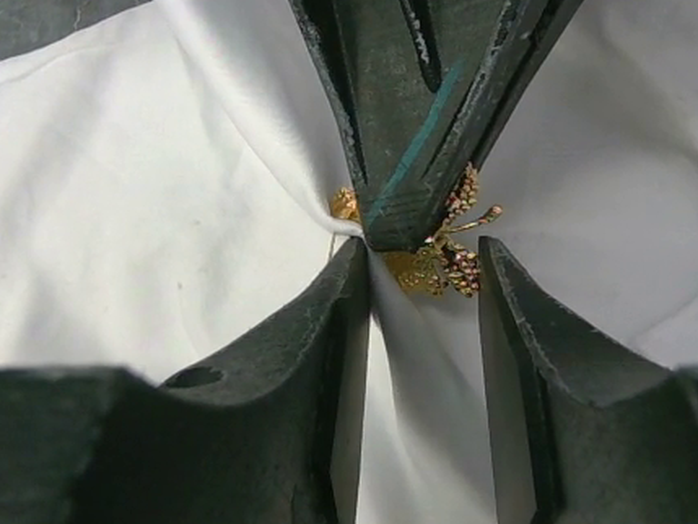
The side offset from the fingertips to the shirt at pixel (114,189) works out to 10.8 centimeters left.
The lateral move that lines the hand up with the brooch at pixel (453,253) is 0.7 centimeters right.
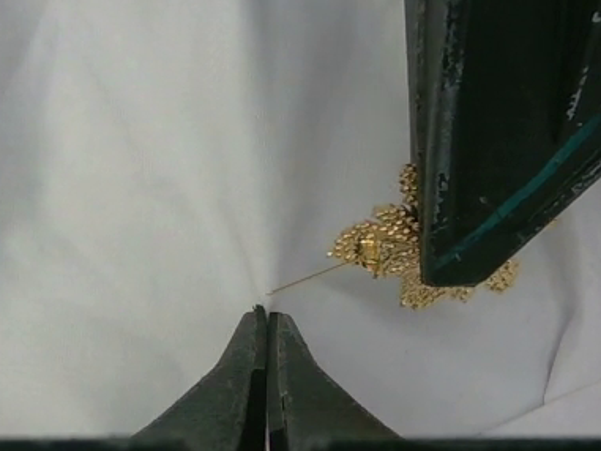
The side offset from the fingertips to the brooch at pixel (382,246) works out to 2.4 centimeters right.
